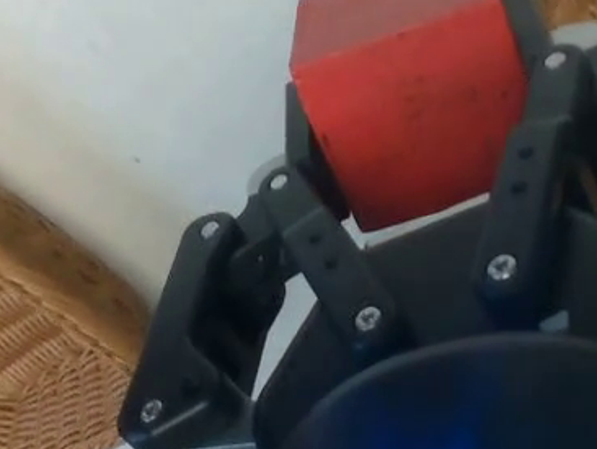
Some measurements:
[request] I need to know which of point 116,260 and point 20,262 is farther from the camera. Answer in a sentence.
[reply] Point 116,260 is the more distant one.
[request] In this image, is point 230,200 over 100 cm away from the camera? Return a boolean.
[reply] false
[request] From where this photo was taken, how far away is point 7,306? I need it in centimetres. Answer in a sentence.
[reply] The depth is 58.6 cm.
